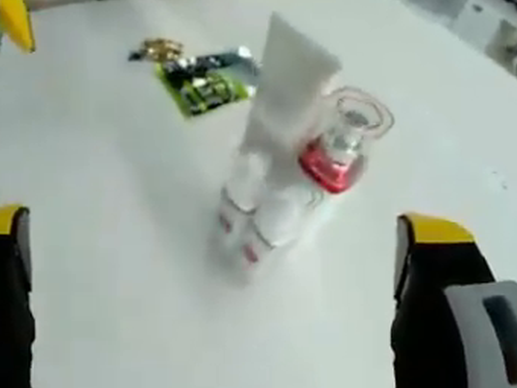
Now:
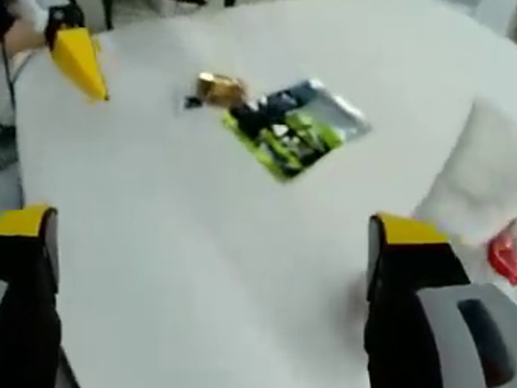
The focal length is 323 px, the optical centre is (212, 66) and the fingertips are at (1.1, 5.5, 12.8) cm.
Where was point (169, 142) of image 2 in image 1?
[110, 89]
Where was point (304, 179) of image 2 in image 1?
[206, 119]
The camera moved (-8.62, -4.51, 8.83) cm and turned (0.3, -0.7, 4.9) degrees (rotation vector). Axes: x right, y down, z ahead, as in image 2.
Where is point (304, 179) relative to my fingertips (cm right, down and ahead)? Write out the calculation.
Match in image 1: (206, 119)
Lens distortion: too large to triangulate
Depth ≈ 29.6 cm
Right of the camera ≈ 9.0 cm
Down from the camera ≈ 11.2 cm
From the fingertips = (right, down, depth) − fingertips = (9.0, 11.2, 29.6) − (1.1, 5.5, 12.8) = (7.9, 5.7, 16.8) cm
If I closed now, would that point be between the fingertips? no
